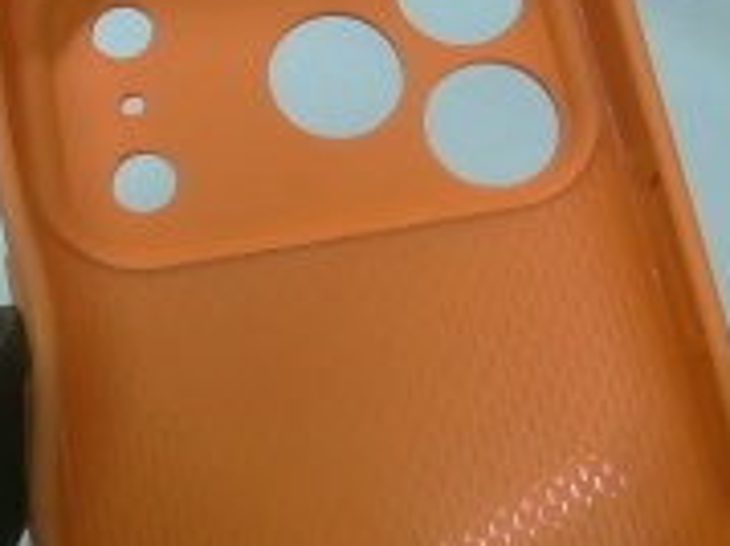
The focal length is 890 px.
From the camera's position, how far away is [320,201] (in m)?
0.097

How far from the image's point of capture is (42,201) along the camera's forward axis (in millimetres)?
92

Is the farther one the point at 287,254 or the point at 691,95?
the point at 691,95

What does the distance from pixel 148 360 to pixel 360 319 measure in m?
0.022

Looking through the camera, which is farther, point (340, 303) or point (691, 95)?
point (691, 95)

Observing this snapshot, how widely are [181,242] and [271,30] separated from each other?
0.088ft

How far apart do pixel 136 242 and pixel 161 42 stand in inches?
0.92

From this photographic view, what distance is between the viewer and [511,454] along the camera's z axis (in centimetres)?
9.0

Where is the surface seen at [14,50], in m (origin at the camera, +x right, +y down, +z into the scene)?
(-0.038, -0.024, 0.094)

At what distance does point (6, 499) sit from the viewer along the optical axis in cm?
8.0

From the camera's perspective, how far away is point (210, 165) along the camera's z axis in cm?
9.6

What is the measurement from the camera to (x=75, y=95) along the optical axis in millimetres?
96

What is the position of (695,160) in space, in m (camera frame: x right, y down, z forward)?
(0.092, -0.031, 0.257)

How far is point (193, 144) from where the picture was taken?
0.317 ft

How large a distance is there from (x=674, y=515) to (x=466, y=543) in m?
0.021

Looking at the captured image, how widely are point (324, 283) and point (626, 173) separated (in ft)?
0.113

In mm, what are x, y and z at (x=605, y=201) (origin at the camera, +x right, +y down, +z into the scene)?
(25, -8, 97)

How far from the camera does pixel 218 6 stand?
3.95 inches

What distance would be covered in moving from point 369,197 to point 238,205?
0.014m

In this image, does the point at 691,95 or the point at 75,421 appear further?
the point at 691,95

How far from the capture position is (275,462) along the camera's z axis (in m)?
0.088
